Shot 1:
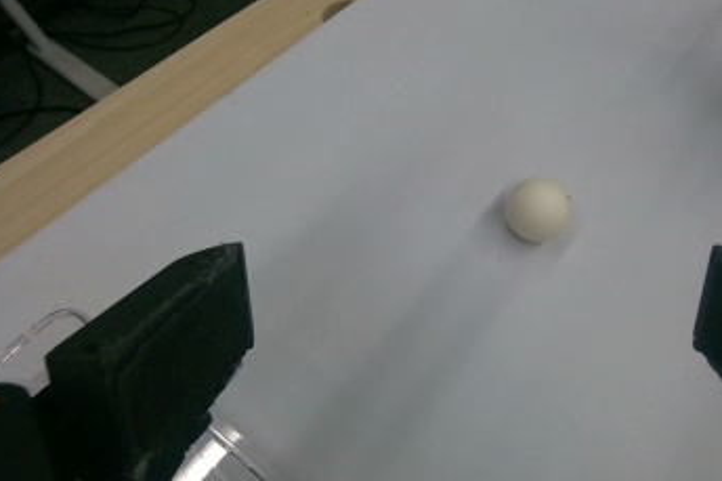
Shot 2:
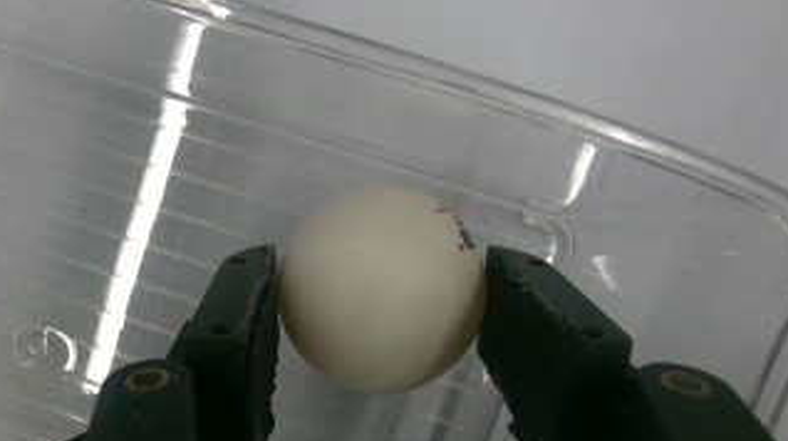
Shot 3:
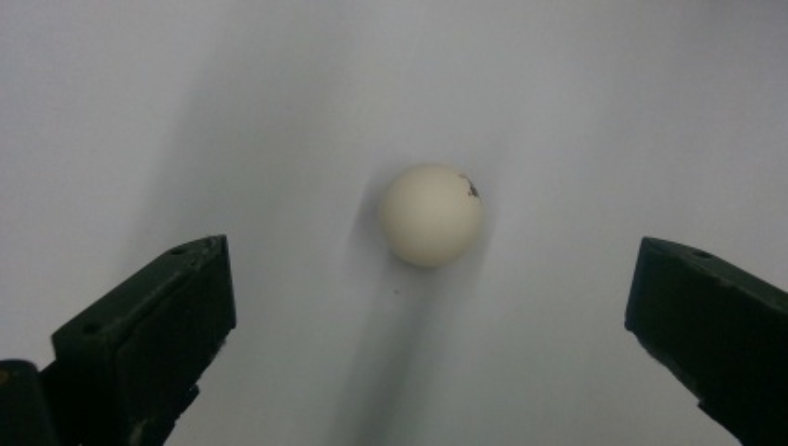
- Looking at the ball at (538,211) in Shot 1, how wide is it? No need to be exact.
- Around 4 cm across.
